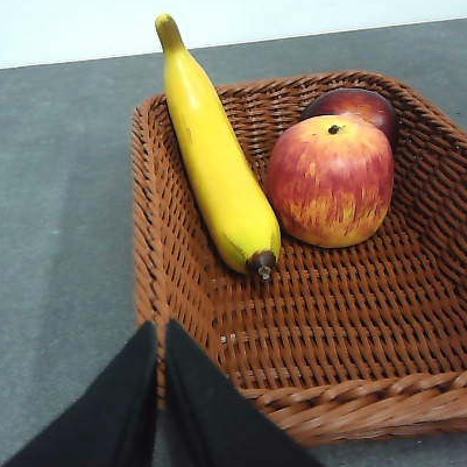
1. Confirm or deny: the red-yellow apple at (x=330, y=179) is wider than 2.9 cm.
Yes.
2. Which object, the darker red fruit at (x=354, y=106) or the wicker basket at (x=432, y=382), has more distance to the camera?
The darker red fruit.
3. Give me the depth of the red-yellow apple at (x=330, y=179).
About 28.0 cm.
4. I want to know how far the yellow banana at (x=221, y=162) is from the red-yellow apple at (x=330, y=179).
About 6.8 cm.
